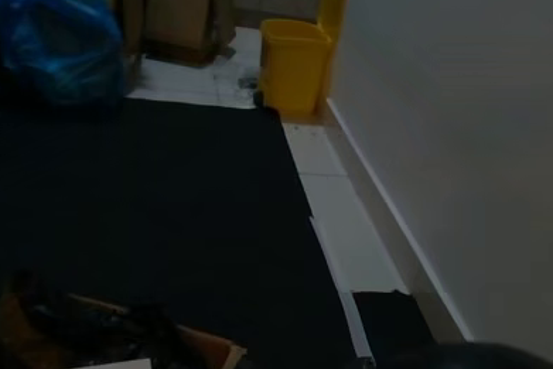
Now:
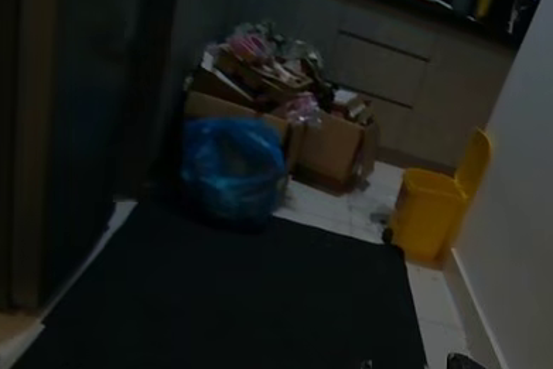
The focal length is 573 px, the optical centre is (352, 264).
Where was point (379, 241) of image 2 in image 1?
[251, 105]
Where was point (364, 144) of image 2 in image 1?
[215, 4]
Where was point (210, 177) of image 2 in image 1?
[36, 61]
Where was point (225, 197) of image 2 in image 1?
[61, 81]
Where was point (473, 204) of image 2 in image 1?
[339, 46]
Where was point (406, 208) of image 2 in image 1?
[271, 63]
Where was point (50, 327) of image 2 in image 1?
out of view
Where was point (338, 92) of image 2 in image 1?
out of view
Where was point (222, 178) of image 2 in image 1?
[52, 60]
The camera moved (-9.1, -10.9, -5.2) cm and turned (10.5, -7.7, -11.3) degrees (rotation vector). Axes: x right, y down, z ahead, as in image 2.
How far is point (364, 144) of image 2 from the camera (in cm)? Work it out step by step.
Same point in image 1: (215, 4)
Lens distortion: small
Without the rotation = (215, 4) rotated by (-10.5, 7.7, 11.3) degrees = (339, 112)
Parallax in y = 112 − 144 = -32 px
Pixels from centre = 112 − 264 = -152 px
Depth = (focal length × move down − pixels from centre × move ahead) / parallax = (573 × (-10.9) − (-152) × (-5.2)) / (-32) = (-6245.7 − 790.4) / (-32) = -7036.1 / (-32) = 219.9 cm
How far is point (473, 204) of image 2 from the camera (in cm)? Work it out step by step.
Same point in image 1: (339, 46)
Lens distortion: small
Without the rotation = (339, 46) rotated by (-10.5, 7.7, 11.3) degrees = (446, 166)
Parallax in y = 166 − 204 = -38 px
Pixels from centre = 166 − 264 = -98 px
Depth = (focal length × move down − pixels from centre × move ahead) / parallax = (573 × (-10.9) − (-98) × (-5.2)) / (-38) = (-6245.7 − 509.6) / (-38) = -6755.3 / (-38) = 177.8 cm
